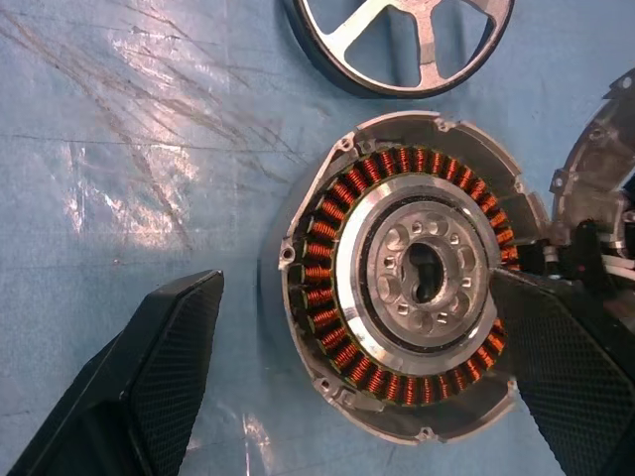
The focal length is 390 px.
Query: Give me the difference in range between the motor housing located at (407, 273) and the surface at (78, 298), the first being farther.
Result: 2.3 centimeters
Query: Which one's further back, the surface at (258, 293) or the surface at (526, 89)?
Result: the surface at (526, 89)
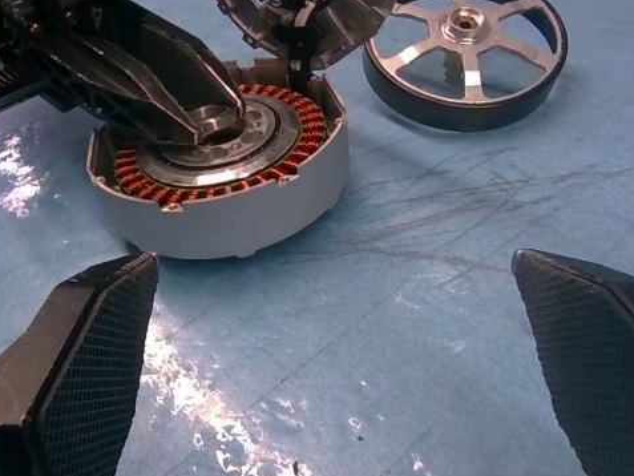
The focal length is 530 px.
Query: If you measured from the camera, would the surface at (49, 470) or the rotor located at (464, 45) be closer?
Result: the surface at (49, 470)
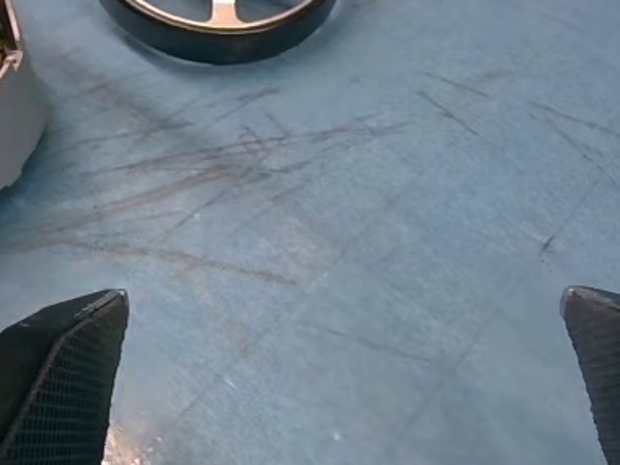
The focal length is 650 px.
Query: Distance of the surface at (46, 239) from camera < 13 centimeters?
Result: no
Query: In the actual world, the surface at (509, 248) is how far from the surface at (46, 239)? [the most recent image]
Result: 11.8 centimeters
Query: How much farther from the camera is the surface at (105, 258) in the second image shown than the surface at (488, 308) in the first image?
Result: 5.9 centimeters
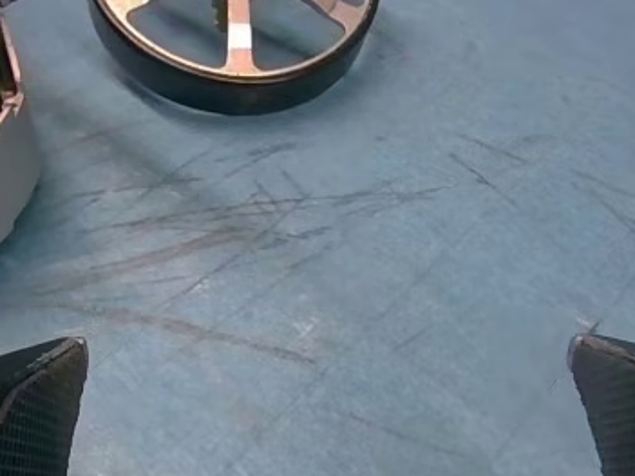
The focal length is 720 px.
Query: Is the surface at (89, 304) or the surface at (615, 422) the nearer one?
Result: the surface at (615, 422)
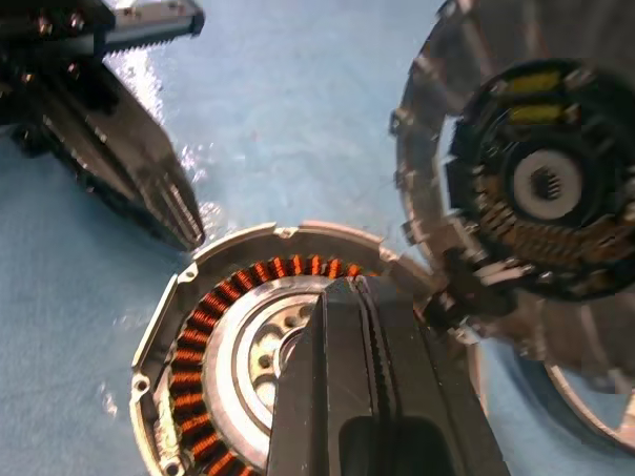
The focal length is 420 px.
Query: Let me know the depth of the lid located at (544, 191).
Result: 9.8 centimeters
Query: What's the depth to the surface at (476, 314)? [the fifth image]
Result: 12.2 centimeters
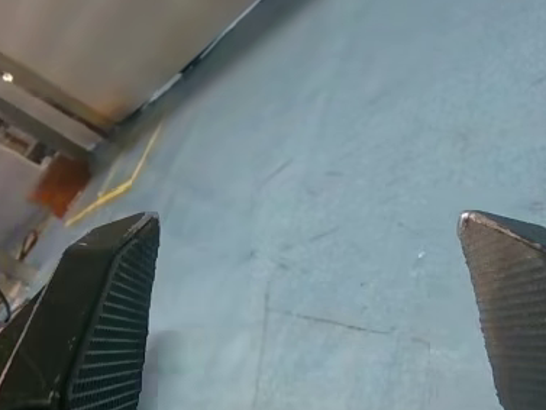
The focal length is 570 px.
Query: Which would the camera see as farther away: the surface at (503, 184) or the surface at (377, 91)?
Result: the surface at (377, 91)
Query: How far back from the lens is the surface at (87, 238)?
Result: 9.0 centimeters
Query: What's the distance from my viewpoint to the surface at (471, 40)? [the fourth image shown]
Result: 23.9 centimeters
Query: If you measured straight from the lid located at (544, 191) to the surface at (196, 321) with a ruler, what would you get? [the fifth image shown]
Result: 9.7 centimeters
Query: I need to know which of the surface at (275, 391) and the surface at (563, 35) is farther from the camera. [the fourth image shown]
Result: the surface at (563, 35)
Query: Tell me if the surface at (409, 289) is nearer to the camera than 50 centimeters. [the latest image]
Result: yes
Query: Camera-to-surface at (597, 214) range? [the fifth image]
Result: 9.0 centimeters
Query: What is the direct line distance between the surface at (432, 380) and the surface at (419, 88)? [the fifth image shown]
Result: 8.0 centimeters
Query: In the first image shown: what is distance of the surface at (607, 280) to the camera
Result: 11.7 centimeters
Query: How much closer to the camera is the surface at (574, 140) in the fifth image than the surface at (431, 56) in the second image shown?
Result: 17.7 centimeters
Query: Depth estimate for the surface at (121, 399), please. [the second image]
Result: 8.3 centimeters
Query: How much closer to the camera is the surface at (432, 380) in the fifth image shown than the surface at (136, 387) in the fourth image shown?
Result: 8.2 centimeters
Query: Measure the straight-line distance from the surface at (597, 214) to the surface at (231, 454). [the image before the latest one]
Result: 10.0 centimeters
